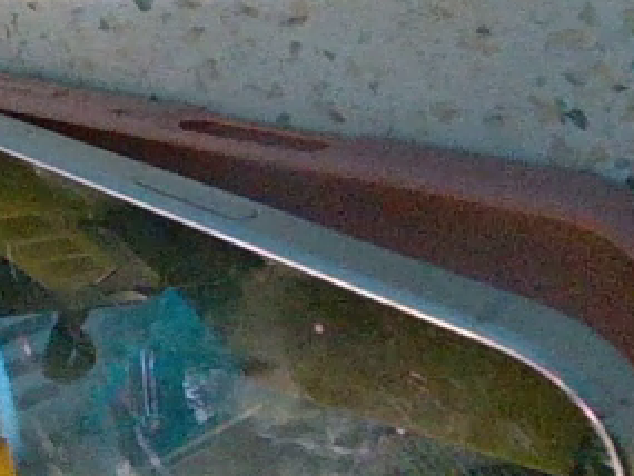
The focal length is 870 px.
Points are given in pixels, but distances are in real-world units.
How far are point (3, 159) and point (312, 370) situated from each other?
0.175 ft

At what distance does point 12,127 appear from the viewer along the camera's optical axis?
0.366 ft

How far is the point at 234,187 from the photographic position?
0.329 ft

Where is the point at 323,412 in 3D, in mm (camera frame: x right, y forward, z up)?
(1, 95, -18)

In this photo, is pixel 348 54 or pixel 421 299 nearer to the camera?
pixel 421 299

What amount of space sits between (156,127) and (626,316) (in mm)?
59

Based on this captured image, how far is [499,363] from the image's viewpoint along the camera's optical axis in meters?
0.078

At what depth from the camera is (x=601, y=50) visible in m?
0.088

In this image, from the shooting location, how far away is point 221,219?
0.294ft

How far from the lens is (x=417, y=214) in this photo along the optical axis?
9.1 cm

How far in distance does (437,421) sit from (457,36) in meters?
0.041

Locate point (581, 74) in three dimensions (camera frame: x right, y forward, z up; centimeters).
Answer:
(2.7, 9.0, 1.7)

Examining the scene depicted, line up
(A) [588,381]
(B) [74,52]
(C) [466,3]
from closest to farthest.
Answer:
(A) [588,381], (C) [466,3], (B) [74,52]

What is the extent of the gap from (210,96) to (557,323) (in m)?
0.059

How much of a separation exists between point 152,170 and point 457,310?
0.138 feet

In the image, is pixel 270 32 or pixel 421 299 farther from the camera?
pixel 270 32

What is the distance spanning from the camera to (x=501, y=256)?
0.086 metres

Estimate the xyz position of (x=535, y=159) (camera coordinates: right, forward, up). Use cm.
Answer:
(2.4, 9.6, 0.9)

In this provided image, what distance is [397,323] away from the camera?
0.084m

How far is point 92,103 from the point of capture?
0.390 ft

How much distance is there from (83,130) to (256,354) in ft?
0.123

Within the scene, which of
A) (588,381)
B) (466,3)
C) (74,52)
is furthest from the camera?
(74,52)

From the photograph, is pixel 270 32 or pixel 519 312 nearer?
pixel 519 312
